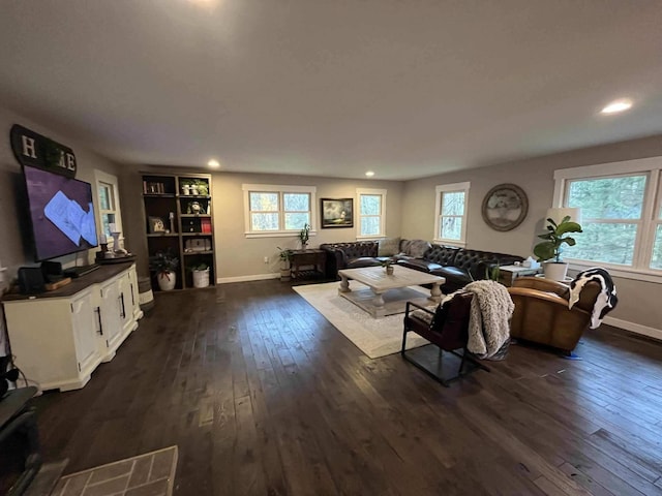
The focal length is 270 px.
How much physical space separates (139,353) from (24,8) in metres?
2.92

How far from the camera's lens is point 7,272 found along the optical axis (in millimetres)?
2254

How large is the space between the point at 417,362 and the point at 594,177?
376 cm

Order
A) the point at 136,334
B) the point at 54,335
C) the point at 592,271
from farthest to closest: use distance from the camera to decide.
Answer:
the point at 136,334 > the point at 592,271 > the point at 54,335

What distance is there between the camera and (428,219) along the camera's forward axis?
6.84m

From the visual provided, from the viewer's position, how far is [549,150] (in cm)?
401

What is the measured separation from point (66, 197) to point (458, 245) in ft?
21.3

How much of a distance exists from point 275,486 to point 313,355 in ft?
4.62

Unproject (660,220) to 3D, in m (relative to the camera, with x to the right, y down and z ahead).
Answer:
(4.08, -0.34, 3.33)

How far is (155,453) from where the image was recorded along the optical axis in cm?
173

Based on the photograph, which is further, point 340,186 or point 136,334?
point 340,186

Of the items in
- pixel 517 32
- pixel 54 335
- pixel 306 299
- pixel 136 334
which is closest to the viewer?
pixel 517 32

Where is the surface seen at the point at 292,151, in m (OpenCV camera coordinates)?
(-0.58, -1.44, 4.02)

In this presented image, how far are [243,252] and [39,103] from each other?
162 inches

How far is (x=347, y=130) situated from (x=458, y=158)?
257 centimetres

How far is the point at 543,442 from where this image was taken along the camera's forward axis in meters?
1.81

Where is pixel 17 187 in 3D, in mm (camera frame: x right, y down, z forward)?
(-2813, -542, 2410)

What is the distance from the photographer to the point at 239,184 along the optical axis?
19.4 ft

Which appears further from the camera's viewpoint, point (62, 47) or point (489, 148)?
point (489, 148)

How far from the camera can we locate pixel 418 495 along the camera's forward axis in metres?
1.47

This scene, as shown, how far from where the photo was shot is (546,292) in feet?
10.6

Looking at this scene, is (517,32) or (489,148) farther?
(489,148)

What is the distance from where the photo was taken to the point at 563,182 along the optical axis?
4164 mm
